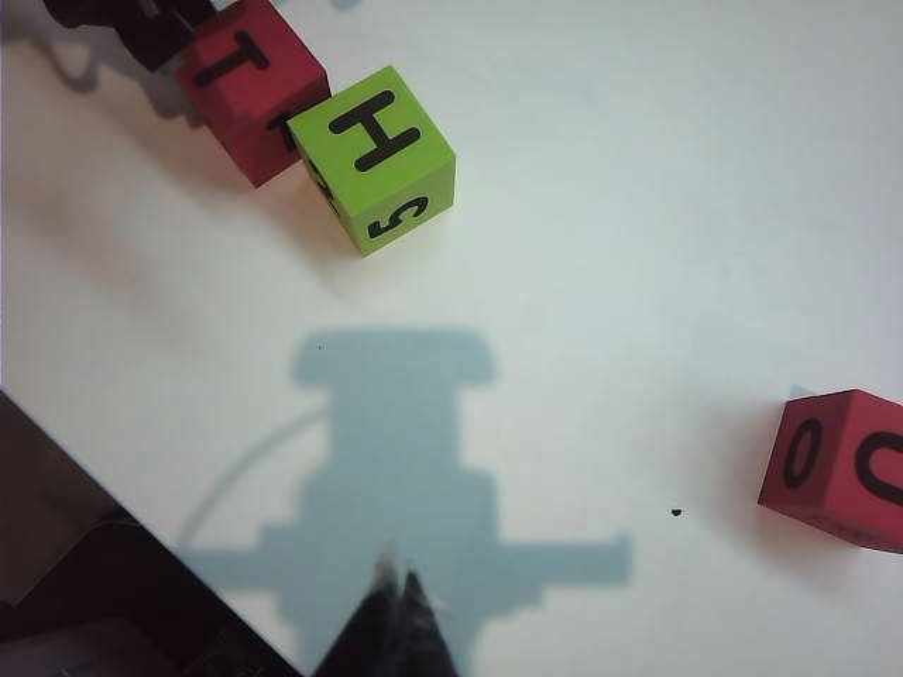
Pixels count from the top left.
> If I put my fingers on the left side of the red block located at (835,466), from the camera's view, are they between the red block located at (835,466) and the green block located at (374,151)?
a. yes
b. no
a
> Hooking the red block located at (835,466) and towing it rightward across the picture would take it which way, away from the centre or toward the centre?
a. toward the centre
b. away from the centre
b
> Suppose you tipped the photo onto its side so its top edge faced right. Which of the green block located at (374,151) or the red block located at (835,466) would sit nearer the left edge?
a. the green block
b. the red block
b
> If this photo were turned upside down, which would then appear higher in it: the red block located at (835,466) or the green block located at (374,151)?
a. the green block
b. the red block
b
